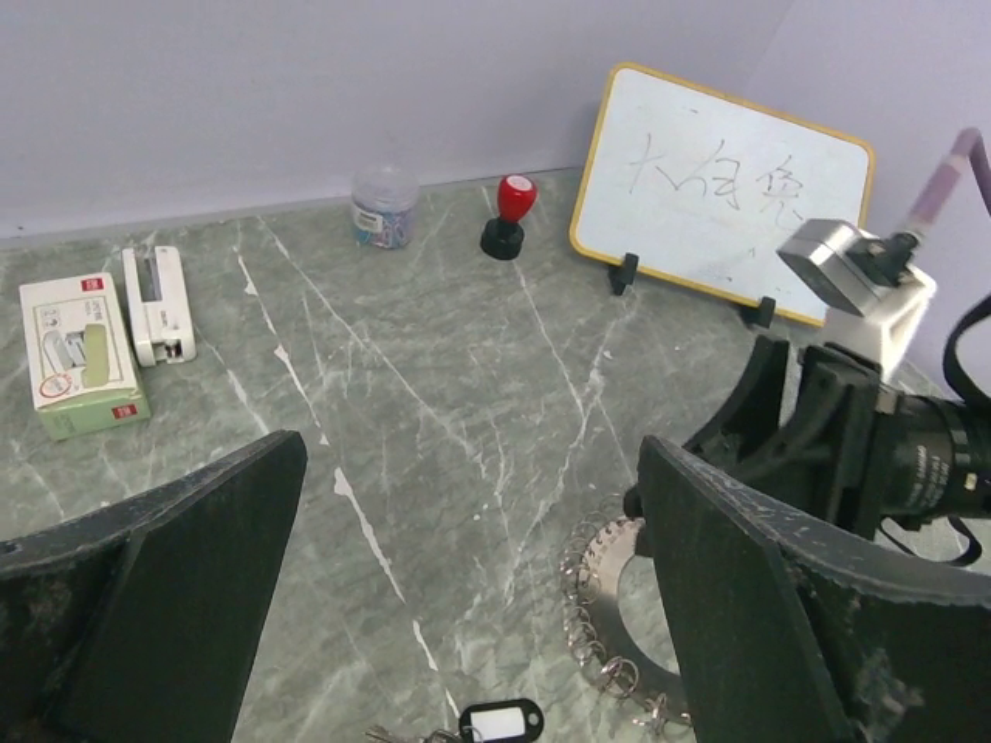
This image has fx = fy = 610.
The gripper must shift which way to line up with the stapler at (x=160, y=316), left or right?
=> Left.
Determine the axial distance between the fingertips and the stapler at (x=160, y=316).
=> Approx. 21.5 cm.
How much farther forward along the gripper's pointing direction is the small box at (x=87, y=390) than the fingertips?
=> Approx. 13.9 cm.
Measure the sideways offset of the small box from the jaws.
=> Left by 24.6 cm.
